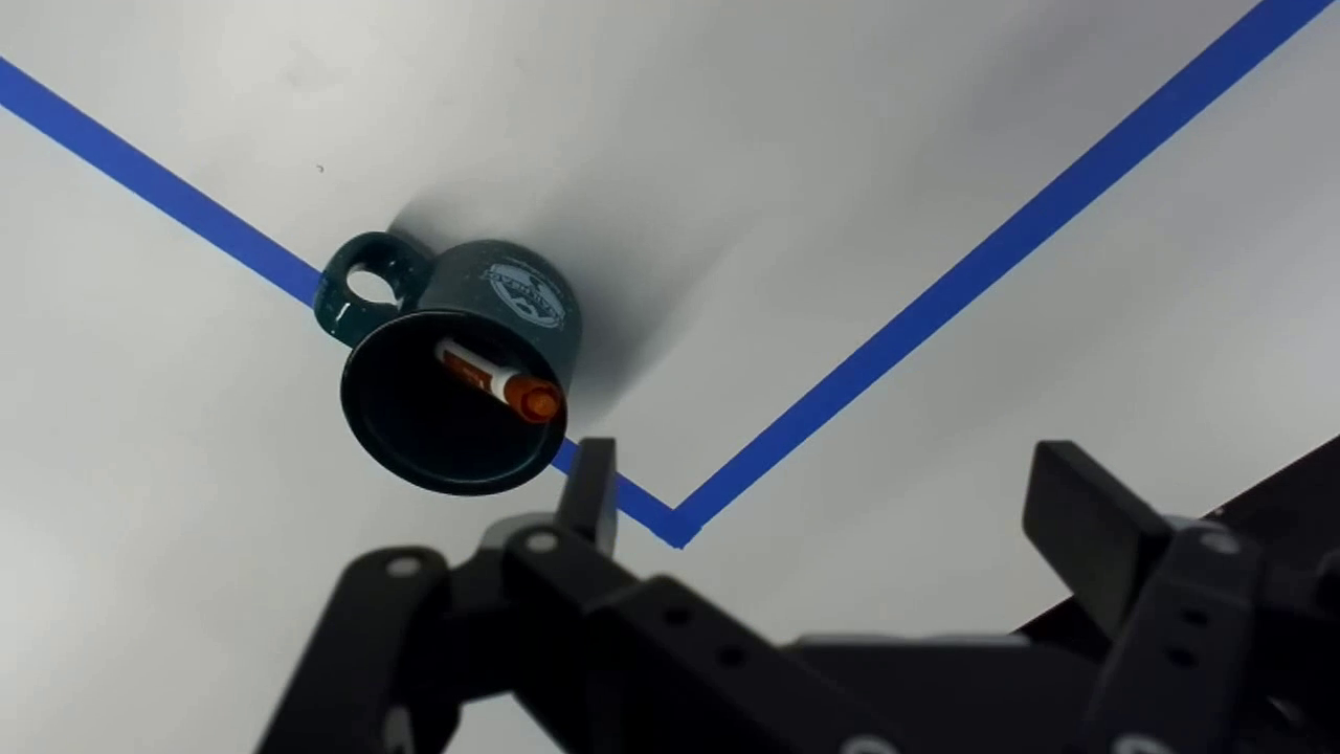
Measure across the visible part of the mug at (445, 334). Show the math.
Physical size ≈ 12.3 cm
Endpoints: (435, 490), (452, 249)
Size in pixels = √((452 - 435)² + (490 - 249)²) = 242 px
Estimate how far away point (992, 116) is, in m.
0.370
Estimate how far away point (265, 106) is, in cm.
37.7
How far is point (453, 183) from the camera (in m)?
0.394
